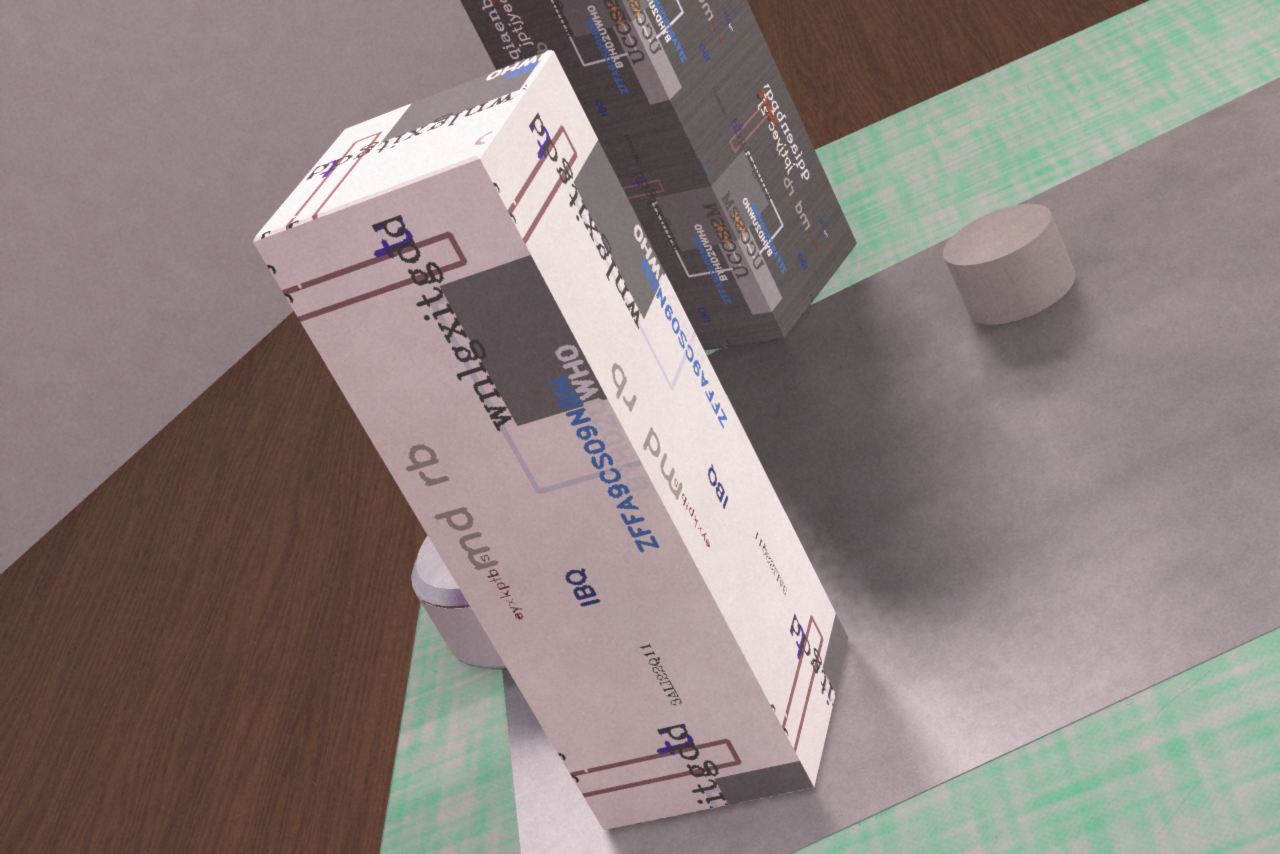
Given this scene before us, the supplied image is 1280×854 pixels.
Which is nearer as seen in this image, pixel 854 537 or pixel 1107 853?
pixel 1107 853

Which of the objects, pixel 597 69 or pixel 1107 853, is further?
pixel 597 69

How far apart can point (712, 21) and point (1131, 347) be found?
8.56 inches

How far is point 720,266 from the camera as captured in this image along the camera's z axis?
2.618 ft

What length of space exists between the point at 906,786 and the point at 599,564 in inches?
3.95

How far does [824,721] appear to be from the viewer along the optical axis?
570mm

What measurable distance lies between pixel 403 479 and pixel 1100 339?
0.277 m

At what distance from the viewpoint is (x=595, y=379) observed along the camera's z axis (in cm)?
49.6

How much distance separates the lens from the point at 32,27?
3.365m

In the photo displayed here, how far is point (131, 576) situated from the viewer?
299.7 cm

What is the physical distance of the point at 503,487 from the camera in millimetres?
520

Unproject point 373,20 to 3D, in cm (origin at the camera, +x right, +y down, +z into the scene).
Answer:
(-51.6, -78.8, 394.0)

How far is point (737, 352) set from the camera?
81.5 centimetres

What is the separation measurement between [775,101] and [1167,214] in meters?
0.163

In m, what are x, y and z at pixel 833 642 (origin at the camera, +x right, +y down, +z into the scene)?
(0.056, 0.063, 0.593)

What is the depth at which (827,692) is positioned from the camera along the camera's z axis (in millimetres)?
578

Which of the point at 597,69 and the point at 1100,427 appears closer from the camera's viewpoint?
the point at 1100,427
